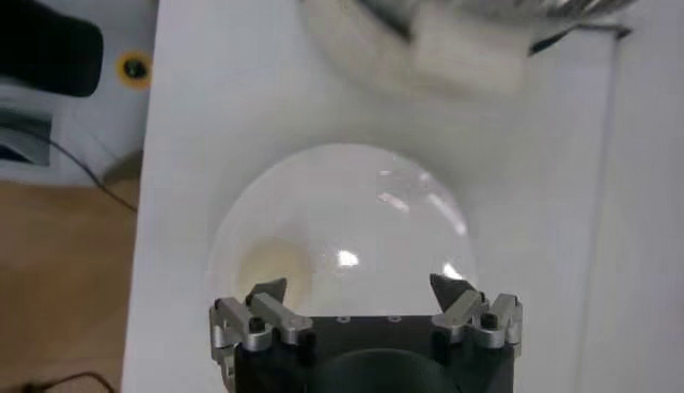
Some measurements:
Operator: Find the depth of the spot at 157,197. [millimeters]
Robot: 374
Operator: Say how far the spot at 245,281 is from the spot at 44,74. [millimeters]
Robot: 768
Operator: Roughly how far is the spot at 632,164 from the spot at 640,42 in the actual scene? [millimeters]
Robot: 171
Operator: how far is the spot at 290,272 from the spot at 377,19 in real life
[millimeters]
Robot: 271
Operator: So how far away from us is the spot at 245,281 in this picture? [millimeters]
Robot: 387
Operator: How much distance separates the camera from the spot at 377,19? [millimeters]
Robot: 265
